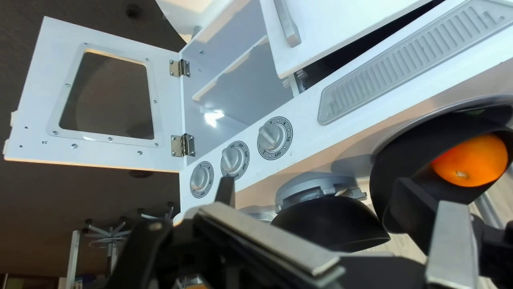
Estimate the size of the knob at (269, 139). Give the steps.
Actual span ≈ 3.6 cm
Edge pixels: (268, 151), (272, 124)
Apparent span = √((272 − 268)² + (151 − 124)²) = 27 px
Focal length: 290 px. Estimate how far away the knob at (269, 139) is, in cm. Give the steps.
Depth = focal length × actual span / apparent span = 290 × 3.6 / 27 = 38.7 cm
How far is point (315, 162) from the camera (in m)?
0.357
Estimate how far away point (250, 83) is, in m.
0.560
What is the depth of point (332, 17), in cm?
32.9
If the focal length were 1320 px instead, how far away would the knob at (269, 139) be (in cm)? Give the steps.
Depth = focal length × actual span / apparent span = 1320 × 3.6 / 27 = 176.0 cm
